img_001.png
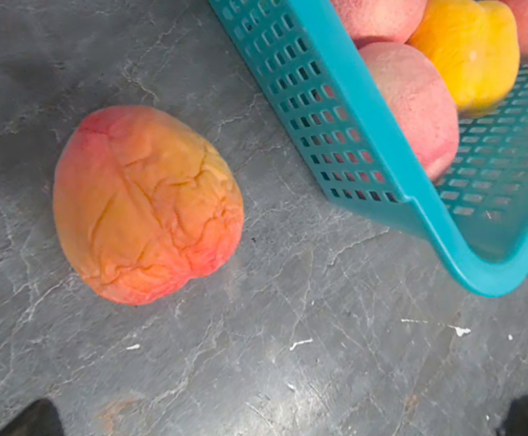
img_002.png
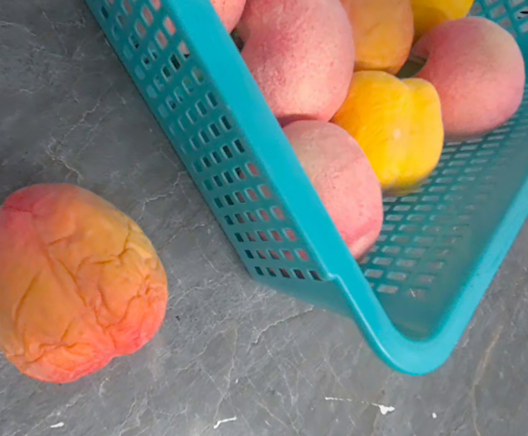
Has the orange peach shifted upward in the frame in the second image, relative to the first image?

no

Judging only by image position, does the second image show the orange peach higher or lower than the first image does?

lower

